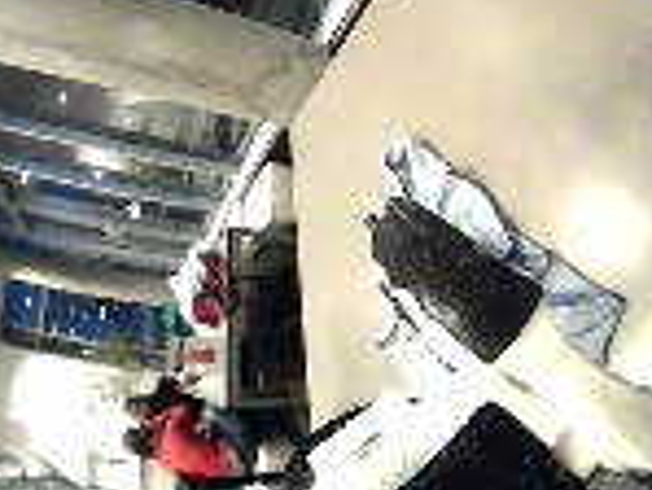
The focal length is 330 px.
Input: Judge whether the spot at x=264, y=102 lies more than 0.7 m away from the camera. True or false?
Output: True
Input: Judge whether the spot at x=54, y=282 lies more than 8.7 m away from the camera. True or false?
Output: False
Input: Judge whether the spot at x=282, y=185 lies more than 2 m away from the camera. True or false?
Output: True
